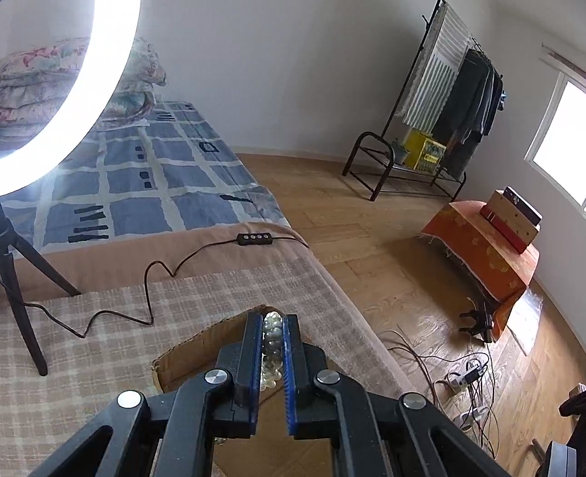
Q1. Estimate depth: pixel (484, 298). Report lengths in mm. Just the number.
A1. 1304

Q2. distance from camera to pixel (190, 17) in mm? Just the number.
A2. 974

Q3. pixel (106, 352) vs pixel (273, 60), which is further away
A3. pixel (273, 60)

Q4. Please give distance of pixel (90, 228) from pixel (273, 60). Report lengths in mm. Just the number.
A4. 1395

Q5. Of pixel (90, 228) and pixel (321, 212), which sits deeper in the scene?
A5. pixel (321, 212)

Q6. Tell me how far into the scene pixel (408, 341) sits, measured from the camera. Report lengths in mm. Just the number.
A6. 913

